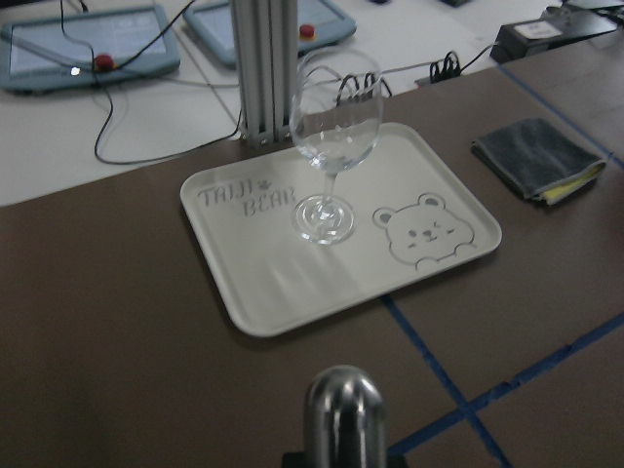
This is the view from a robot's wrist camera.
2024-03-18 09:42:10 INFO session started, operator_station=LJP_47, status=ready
I'd like to know which is nearer the camera: the spot at pixel 595,158 or the spot at pixel 168,397.

the spot at pixel 168,397

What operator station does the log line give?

LJP_47

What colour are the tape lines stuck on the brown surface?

The tape lines are blue.

What's the camera's distance to the tray @ 264,293? Write numbers in words.

forty-three centimetres

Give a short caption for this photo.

Tabletop scene seen from a robot's wrist

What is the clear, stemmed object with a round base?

A wine glass

